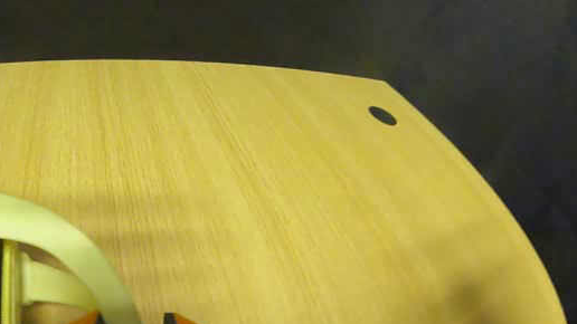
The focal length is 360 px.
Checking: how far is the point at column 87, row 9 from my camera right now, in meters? approx. 0.349 m
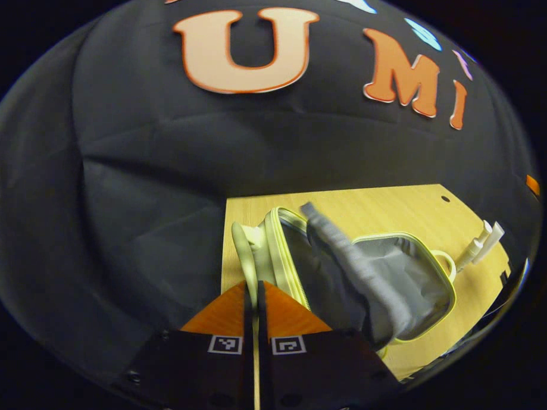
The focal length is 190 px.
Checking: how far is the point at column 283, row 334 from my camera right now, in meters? approx. 0.067 m
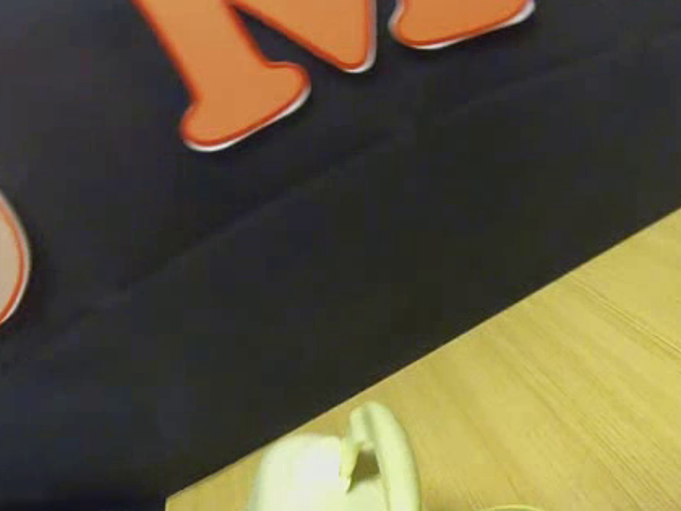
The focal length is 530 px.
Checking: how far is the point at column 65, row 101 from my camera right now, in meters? approx. 0.390 m
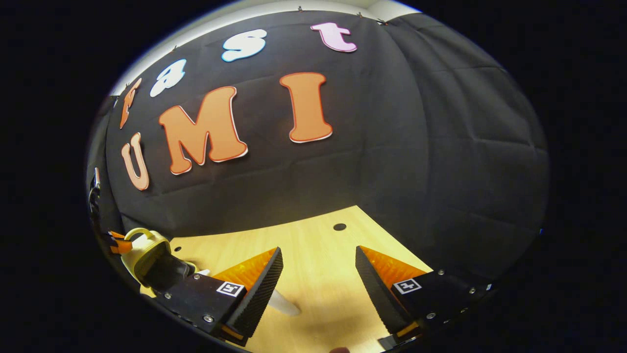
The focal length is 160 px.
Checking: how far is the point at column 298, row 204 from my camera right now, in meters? approx. 0.668 m
